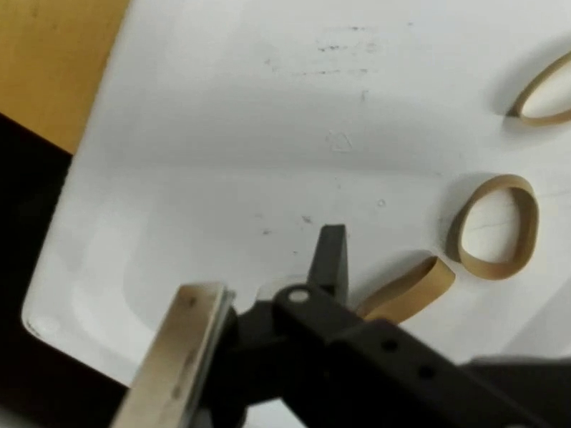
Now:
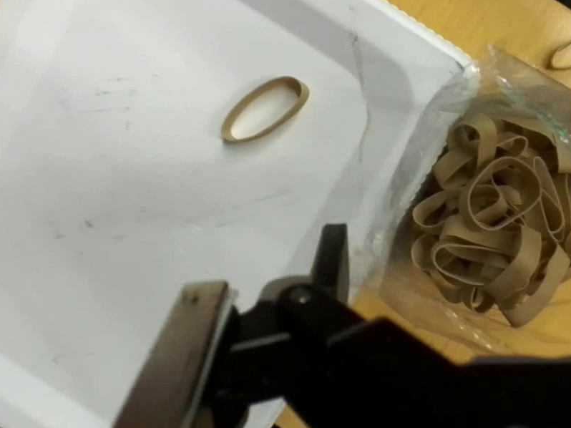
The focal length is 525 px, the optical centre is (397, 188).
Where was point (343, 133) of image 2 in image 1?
out of view
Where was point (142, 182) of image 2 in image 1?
[382, 170]
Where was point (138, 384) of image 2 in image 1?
on the gripper
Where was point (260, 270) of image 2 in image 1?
[535, 282]
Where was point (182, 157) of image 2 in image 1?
[443, 140]
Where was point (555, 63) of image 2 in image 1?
out of view
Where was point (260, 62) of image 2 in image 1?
out of view
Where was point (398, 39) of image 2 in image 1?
out of view
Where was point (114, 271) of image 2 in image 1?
hidden
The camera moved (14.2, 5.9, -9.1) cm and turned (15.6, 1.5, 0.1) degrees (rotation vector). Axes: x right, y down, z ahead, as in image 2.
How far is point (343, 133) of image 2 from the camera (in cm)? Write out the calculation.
Same point in image 1: out of view, so can't triangulate
Estimated depth ≈ 30.4 cm
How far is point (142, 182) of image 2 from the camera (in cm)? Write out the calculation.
Same point in image 1: (382, 170)
Lens distortion: small
Corrected for the turn = (382, 170) rotated by (-15.6, -1.5, -0.1) degrees = (368, 315)
Parallax in x = 368 − 142 = 226 px
Pixels from centre = 368 − 397 = -29 px
Depth = (focal length × move right − pixels from centre × move ahead) ÷ parallax = (525 × 14.2 − (-29) × (-9.1)) ÷ 226 = (7455 − 263.9) ÷ 226 = 7191.1 ÷ 226 = 31.8 cm
